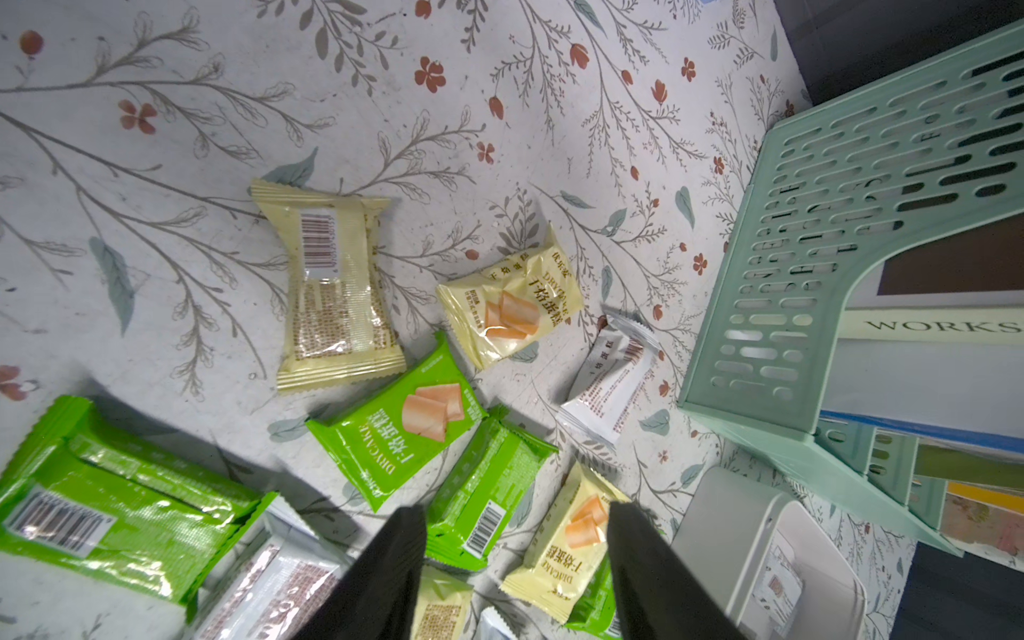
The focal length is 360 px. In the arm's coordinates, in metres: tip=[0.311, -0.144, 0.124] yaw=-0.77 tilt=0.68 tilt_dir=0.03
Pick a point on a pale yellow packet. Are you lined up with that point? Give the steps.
Pale yellow packet: pixel (567, 550)
Spot straight below the gripper: (417, 428)
Gap right in the image ≈ 0.089 m
Gap up in the image ≈ -0.082 m
Image right, in the arm's axes = (cos(yaw), sin(yaw)) = (cos(-0.77), sin(-0.77)) = (0.718, -0.696)
Image up, in the arm's axes = (-sin(yaw), cos(yaw)) = (0.696, 0.718)
Move = gap right * image right + gap up * image up = 0.089 * (0.718, -0.696) + (-0.082) * (0.696, 0.718) = (0.007, -0.121) m
New position = tip + move = (0.311, -0.144) + (0.007, -0.121) = (0.318, -0.265) m
Distance to move = sqrt(0.007^2 + (-0.121)^2) = 0.121 m
Lined up (within 0.02 m)? 0.121 >= 0.02, so no
